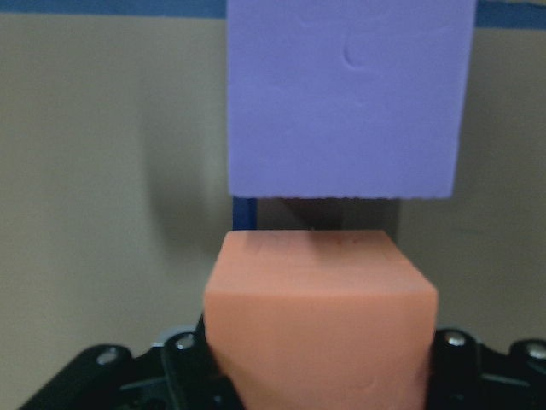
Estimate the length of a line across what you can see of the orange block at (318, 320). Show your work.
Physical span ≈ 6.1 cm
Endpoints: (205, 320), (434, 320)
Span in pixels = 434 - 205 = 229 px
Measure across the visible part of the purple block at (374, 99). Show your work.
Physical span ≈ 5.7 cm
Endpoints: (228, 99), (463, 99)
Span in pixels = 463 - 228 = 235 px
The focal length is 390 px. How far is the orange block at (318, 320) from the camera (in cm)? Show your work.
Depth = focal length * physical span / span in pixels = 390 * 6.1 / 229 = 10.4 cm
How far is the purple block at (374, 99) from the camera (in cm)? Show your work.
Depth = focal length * physical span / span in pixels = 390 * 5.7 / 235 = 9.5 cm
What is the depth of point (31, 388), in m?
0.179
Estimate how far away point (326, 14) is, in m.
0.092
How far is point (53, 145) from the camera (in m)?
0.160
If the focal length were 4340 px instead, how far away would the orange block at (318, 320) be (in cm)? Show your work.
Depth = focal length * physical span / span in pixels = 4340 * 6.1 / 229 = 115.6 cm
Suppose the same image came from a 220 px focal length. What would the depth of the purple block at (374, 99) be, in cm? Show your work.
Depth = focal length * physical span / span in pixels = 220 * 5.7 / 235 = 5.3 cm
